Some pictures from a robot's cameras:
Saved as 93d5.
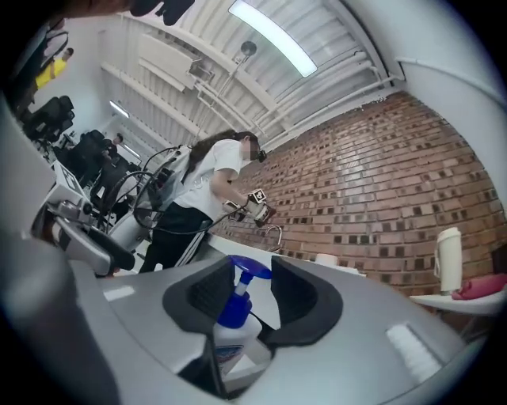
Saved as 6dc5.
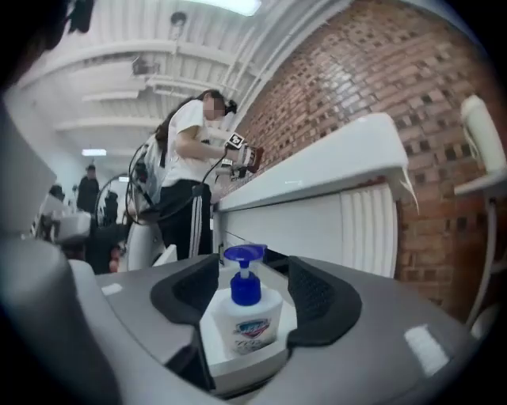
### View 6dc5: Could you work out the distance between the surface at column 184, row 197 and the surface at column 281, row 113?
110.3cm.

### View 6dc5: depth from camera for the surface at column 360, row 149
7.5cm.

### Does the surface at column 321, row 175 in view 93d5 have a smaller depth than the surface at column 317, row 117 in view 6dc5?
No.

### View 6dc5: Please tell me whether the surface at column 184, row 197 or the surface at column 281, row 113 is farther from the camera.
The surface at column 281, row 113.

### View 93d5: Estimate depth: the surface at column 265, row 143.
217.2cm.

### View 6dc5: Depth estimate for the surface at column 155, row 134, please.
44.4cm.

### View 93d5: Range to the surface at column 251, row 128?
203.6cm.

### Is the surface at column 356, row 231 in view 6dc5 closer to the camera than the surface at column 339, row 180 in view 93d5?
Yes.

